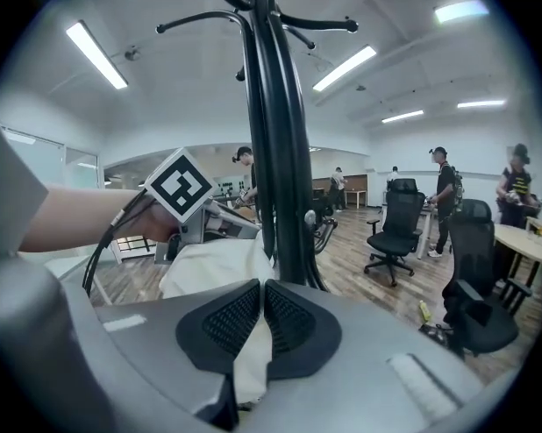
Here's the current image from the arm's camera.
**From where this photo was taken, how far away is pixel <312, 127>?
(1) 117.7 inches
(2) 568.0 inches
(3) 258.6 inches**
(1) 117.7 inches

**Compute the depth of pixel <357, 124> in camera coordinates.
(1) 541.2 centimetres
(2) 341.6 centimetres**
(2) 341.6 centimetres

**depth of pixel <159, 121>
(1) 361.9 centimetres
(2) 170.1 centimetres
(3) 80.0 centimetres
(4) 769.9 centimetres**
(2) 170.1 centimetres

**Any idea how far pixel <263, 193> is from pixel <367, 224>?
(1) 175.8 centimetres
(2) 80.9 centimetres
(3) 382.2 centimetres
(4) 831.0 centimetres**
(3) 382.2 centimetres

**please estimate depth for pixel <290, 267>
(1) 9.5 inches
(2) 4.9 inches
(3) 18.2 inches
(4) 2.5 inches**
(2) 4.9 inches

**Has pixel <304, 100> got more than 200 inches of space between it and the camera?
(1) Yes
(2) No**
(2) No

